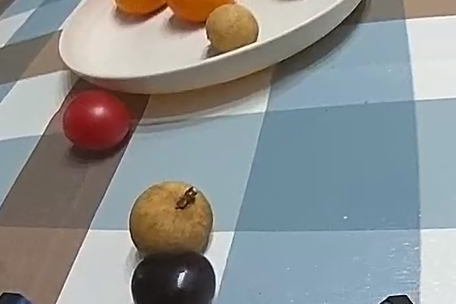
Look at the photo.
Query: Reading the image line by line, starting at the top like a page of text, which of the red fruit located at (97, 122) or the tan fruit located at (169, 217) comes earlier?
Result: the red fruit
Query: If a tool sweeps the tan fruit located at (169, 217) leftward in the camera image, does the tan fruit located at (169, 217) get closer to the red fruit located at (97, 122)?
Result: yes
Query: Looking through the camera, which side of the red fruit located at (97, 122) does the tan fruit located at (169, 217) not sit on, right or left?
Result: left
